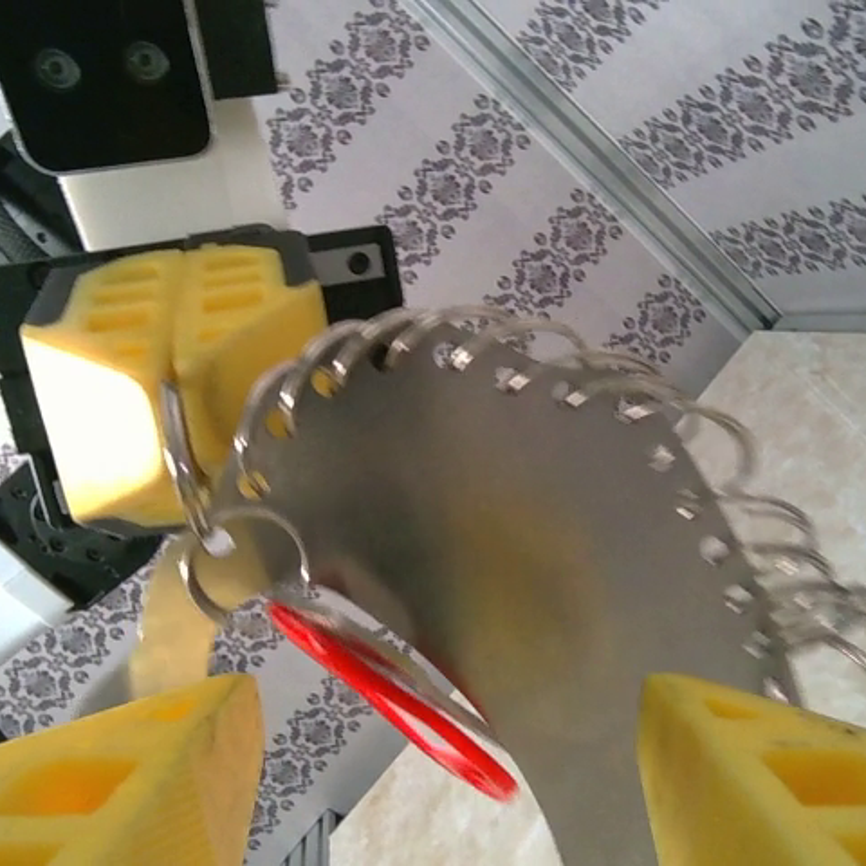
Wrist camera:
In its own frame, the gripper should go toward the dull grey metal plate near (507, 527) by 0.4 inches right and 0.4 inches up.
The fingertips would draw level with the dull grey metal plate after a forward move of 1.0 inches.
